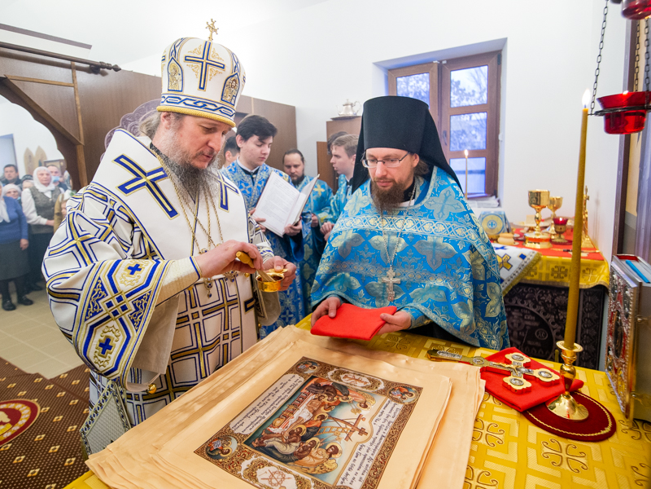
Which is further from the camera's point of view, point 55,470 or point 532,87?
point 532,87

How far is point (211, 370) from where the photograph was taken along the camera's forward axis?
167 cm

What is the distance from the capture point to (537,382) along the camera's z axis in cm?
117

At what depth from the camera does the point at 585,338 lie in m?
3.18

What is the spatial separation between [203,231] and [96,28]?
522 cm

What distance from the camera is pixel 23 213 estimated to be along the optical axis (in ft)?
15.5

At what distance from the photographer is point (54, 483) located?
254 cm

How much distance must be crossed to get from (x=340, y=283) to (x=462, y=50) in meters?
4.78

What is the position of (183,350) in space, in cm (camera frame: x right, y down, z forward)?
(-57, 43, 158)

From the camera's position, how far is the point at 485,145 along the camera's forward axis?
18.9 ft

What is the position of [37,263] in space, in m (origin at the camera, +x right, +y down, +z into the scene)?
(-3.74, 0.25, 5.04)

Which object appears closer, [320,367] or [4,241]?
[320,367]

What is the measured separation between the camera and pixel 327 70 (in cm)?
657

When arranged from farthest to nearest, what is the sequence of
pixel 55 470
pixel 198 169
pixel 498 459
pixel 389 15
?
pixel 389 15, pixel 55 470, pixel 198 169, pixel 498 459

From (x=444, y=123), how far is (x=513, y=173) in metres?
1.38

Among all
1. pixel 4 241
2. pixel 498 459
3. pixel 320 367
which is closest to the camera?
pixel 498 459

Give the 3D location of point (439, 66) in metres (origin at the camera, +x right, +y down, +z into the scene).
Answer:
(1.67, -2.61, 5.85)

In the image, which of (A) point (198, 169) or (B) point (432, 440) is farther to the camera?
(A) point (198, 169)

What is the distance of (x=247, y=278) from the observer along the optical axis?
1857 millimetres

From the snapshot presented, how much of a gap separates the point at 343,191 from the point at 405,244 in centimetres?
254

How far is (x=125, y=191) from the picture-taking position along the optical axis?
156cm

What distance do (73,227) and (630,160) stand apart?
8.10ft

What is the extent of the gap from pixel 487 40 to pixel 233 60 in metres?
4.41
